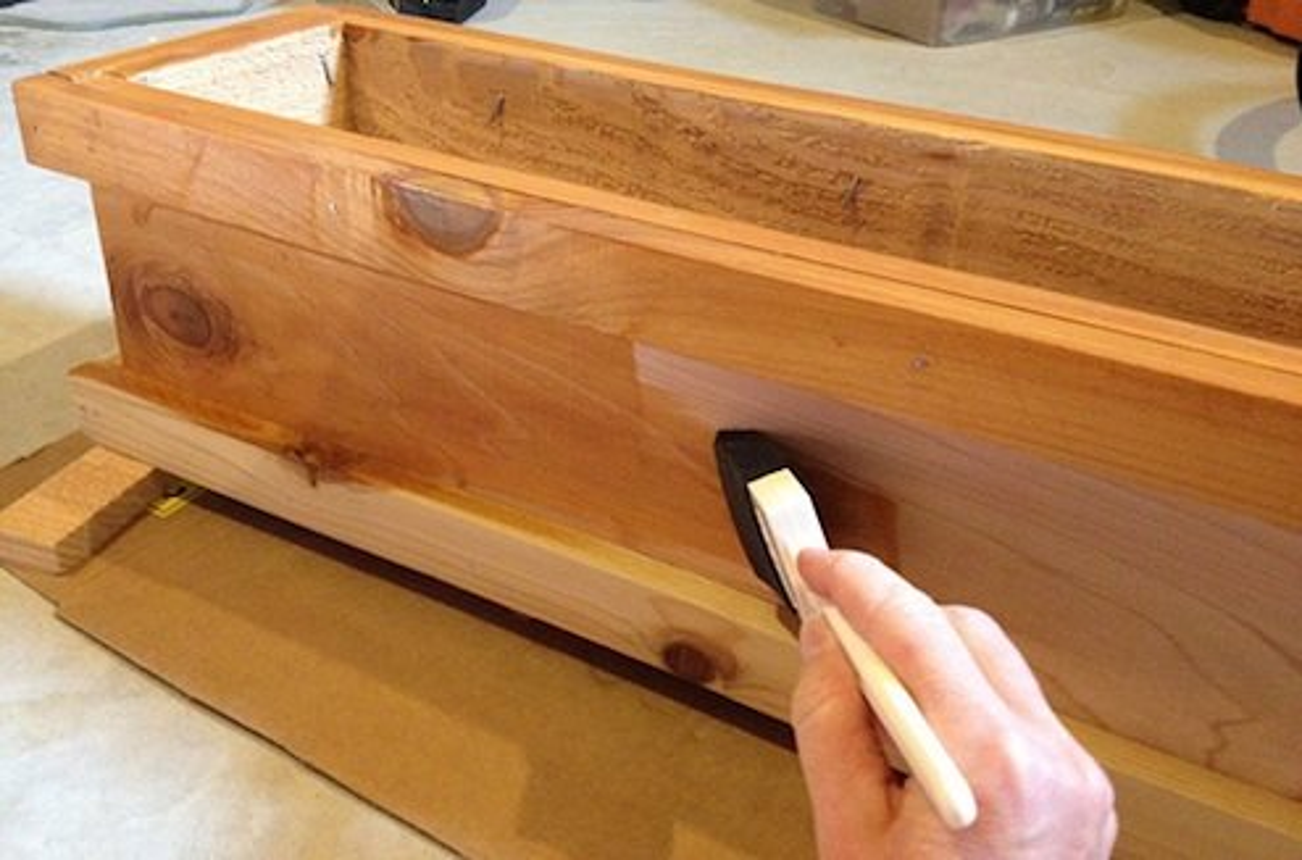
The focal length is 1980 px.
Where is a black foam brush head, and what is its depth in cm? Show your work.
Position in the image: (735, 482)
Endpoints: (740, 430), (793, 608)
Apparent size = √((793 - 740)² + (608 - 430)²) = 186 px
Physical size ≈ 7.6 cm
Distance = focal length · physical size / apparent size = 1980 · 7.6 / 186 = 80.9 cm
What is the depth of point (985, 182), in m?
0.93
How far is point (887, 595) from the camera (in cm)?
62.5
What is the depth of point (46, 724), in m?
0.91
